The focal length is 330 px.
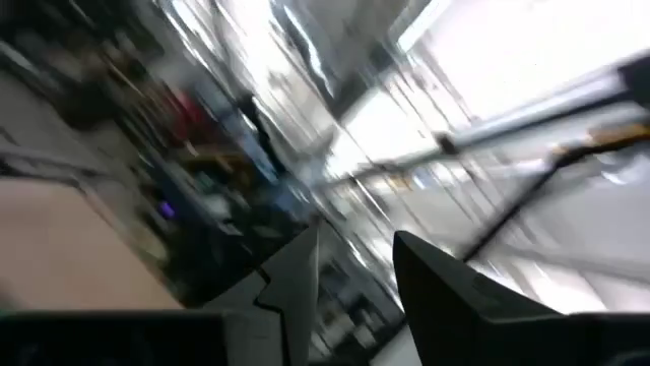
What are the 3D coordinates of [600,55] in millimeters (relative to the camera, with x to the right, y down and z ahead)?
(1027, -493, 1224)

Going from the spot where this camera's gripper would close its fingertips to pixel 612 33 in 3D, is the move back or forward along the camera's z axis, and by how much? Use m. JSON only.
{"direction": "forward", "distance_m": 1.051}

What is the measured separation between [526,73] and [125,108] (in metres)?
2.843

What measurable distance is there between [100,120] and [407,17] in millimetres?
2465

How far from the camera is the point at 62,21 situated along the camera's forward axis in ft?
8.437

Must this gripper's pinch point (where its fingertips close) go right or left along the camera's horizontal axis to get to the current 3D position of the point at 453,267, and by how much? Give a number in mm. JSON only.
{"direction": "right", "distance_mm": 19}

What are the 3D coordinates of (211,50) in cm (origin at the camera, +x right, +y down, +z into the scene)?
(-103.5, -121.5, 291.9)

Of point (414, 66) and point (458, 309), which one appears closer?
point (458, 309)

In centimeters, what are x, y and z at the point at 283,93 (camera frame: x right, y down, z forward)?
(-39.5, -84.1, 295.9)

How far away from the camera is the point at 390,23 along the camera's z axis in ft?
6.923

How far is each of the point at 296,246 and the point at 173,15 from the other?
11.088 ft

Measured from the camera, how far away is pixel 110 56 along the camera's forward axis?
2.666m

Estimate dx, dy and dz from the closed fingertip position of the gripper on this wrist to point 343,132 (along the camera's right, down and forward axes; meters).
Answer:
(0.132, -0.497, 2.816)

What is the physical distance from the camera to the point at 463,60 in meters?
1.763

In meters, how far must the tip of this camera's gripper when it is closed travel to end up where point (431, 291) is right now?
0.036

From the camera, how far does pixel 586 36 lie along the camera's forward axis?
4.033 ft

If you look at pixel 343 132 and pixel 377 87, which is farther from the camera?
pixel 343 132

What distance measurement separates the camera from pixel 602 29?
1.179 m

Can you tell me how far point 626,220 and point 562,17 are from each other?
1.071m

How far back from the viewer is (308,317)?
8.2 centimetres

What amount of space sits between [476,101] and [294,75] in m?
1.630

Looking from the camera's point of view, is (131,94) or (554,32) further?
(131,94)

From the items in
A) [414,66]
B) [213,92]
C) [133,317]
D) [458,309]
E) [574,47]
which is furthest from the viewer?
[213,92]

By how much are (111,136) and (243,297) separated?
3.160 metres

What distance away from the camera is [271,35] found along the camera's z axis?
9.237ft

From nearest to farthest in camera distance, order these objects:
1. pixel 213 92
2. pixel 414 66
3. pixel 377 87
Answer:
pixel 414 66, pixel 377 87, pixel 213 92

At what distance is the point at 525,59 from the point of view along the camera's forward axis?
1.470m
